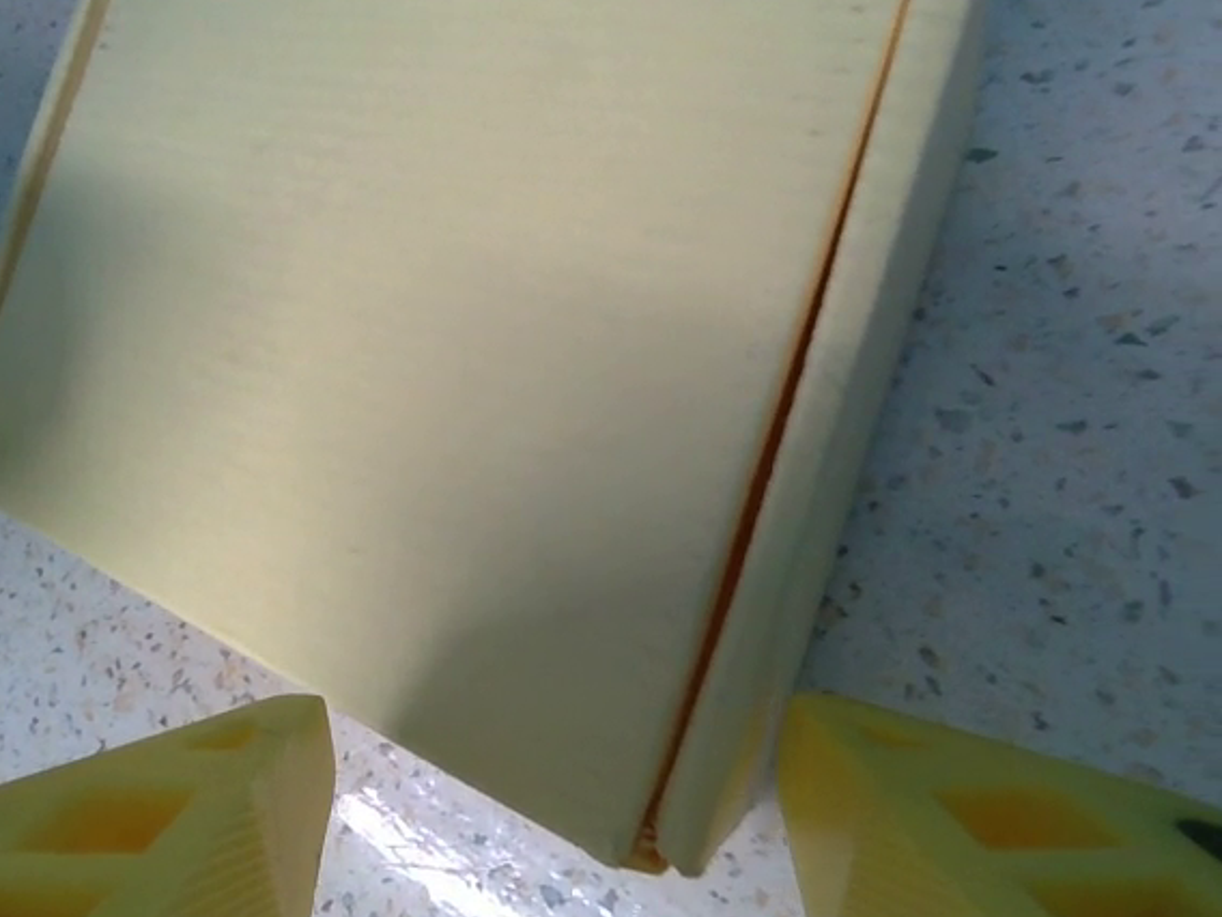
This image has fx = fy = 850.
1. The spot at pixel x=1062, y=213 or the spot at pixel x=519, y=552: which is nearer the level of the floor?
The spot at pixel x=1062, y=213.
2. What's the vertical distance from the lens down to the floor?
Roughly 12.9 centimetres.
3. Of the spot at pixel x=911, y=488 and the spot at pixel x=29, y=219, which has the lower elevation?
The spot at pixel x=911, y=488.
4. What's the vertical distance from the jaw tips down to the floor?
Roughly 4.1 centimetres.
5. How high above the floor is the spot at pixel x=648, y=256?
Roughly 4.0 centimetres.
